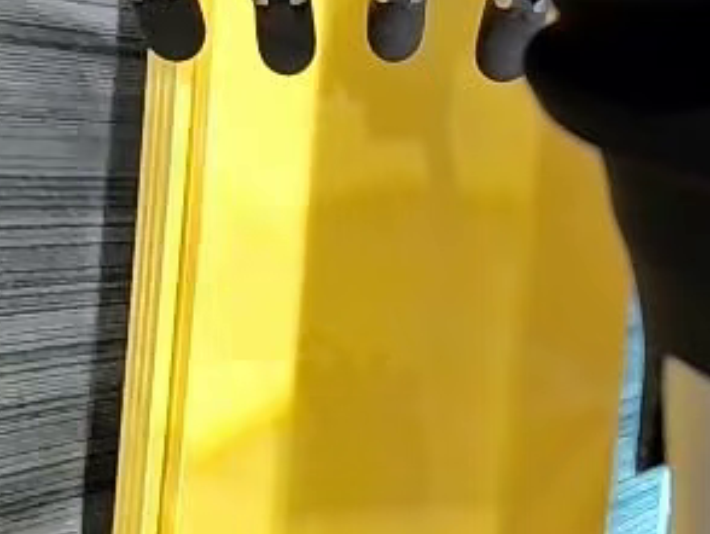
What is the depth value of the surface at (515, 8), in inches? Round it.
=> 6 inches
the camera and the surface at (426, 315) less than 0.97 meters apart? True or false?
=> true
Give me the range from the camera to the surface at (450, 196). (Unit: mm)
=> 501 millimeters
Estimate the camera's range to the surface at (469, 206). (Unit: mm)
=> 515 millimeters
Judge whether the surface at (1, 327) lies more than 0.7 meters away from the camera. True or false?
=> false
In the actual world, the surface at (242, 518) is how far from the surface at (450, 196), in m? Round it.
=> 0.24 meters
